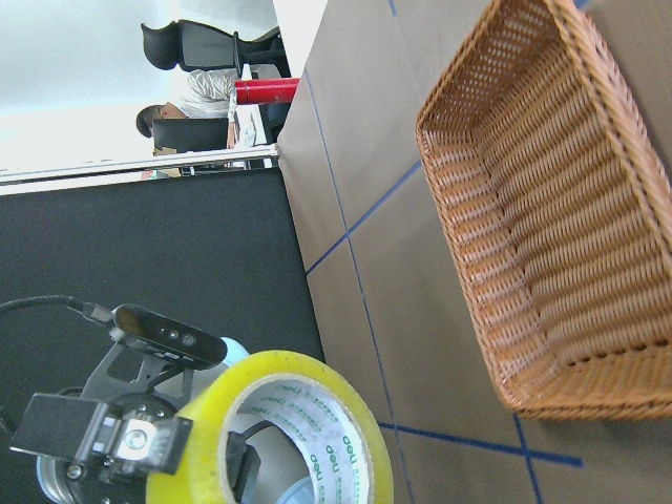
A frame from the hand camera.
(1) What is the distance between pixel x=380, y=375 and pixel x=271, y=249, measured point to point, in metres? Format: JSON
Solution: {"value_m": 0.569}
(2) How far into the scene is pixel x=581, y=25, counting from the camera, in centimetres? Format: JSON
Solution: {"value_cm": 34.5}
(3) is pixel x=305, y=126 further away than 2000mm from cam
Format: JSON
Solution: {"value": false}
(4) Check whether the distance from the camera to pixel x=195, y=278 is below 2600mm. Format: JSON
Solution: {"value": true}
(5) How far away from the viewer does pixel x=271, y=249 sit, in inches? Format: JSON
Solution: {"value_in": 55.7}
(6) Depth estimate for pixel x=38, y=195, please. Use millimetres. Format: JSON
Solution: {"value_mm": 1289}
